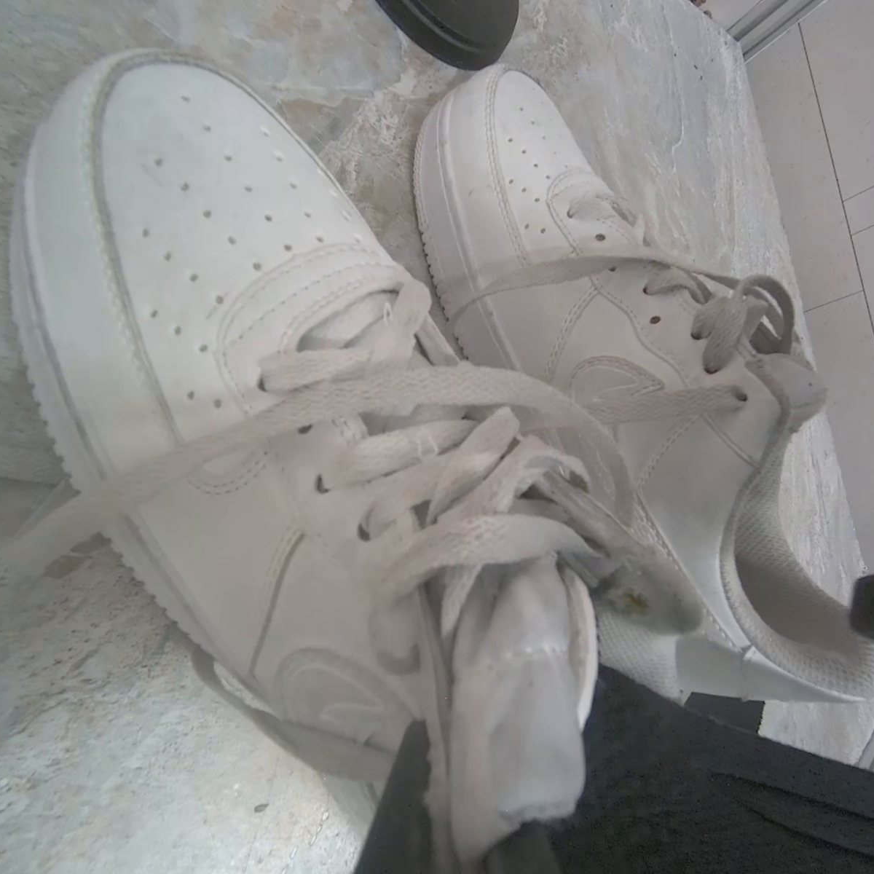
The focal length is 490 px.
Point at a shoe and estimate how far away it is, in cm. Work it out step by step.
Location: (569, 304)
Endpoints: (509, 69), (797, 699)
Size in the image = √((797 − 509)² + (699 − 69)²) = 693 px
Actual size ≈ 25.7 cm
Depth = focal length × actual size / size in the image = 490 × 25.7 / 693 = 18.2 cm
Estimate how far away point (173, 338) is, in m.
0.128
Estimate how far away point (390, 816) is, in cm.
6.8
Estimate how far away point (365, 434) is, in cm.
11.8
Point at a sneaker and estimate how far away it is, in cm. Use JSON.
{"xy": [316, 483], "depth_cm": 11.5}
